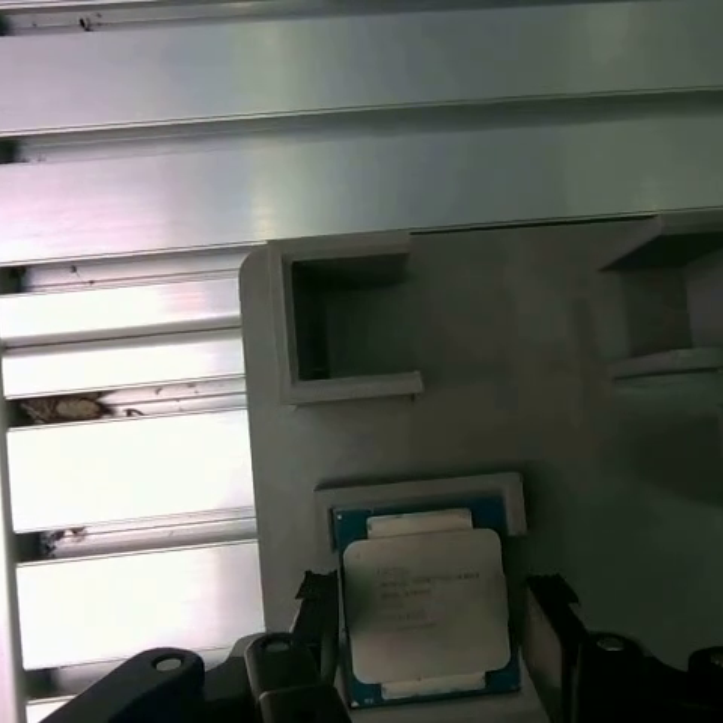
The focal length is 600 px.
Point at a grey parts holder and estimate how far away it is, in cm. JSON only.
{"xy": [710, 297], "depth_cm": 16.9}
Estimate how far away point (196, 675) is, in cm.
9.8
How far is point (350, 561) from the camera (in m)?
0.158
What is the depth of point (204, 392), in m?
0.180
